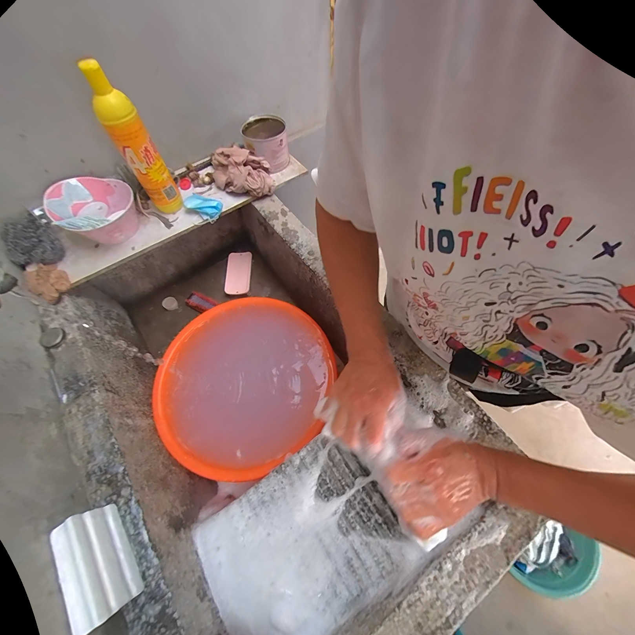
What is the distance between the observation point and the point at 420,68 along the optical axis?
0.151 metres

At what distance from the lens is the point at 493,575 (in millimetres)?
317

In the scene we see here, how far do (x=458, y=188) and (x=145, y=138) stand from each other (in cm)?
52.7

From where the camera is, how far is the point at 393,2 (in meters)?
0.143

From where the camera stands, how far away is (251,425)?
1.625ft

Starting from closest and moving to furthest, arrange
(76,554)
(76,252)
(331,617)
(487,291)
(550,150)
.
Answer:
(550,150)
(487,291)
(76,554)
(331,617)
(76,252)

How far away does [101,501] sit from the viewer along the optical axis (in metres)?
0.356

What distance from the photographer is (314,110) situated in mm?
727

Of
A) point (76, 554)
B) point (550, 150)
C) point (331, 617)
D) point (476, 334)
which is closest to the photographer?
point (550, 150)

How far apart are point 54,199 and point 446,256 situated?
669 mm

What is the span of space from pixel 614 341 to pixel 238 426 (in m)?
0.503

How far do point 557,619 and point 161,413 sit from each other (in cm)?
135.8

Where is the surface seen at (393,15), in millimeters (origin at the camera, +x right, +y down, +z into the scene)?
(41, -164, 146)

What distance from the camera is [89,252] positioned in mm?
536

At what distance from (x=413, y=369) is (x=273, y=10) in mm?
711

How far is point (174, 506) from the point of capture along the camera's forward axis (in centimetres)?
40.9

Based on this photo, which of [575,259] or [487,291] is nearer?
[575,259]

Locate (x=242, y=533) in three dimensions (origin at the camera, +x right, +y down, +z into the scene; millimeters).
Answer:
(-112, 323, 402)

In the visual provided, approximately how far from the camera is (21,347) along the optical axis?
1.346ft

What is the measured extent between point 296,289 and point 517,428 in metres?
1.147

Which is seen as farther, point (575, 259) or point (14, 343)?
point (14, 343)

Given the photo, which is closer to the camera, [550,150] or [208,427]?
[550,150]

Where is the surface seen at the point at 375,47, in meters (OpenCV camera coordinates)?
(0.034, -0.159, 0.158)
